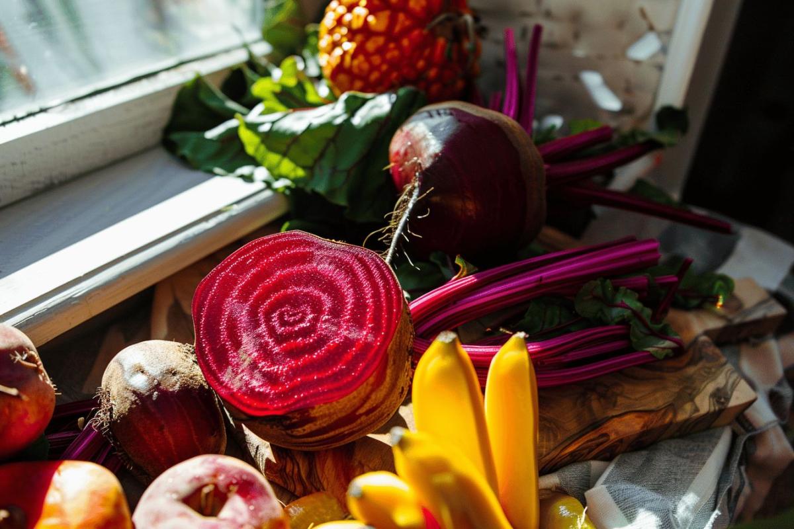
the bundle of pink stalks at pixel (548, 283) depth (from camera) (mm):
379
nearest to cam (the yellow banana at pixel (452, 403)|the wooden cutting board at pixel (561, 408)):
yellow banana
the whole beetroot with dark skin at pixel (468, 180) or the halved beetroot at pixel (305, 338) nearer camera:
halved beetroot
which farther the surface at (210, 324) or the surface at (460, 45):
surface at (460, 45)
the surface at (470, 118) distance from lens (mm):
384
distance between the wooden cutting board at pixel (561, 408) and the whole beetroot with dark skin at pixel (468, 180) (mm):
112
range the yellow banana at pixel (452, 403) to the bundle of pink stalks at pixel (548, 283) (mm):
117
viewer distance to the surface at (520, 373) (mm):
283
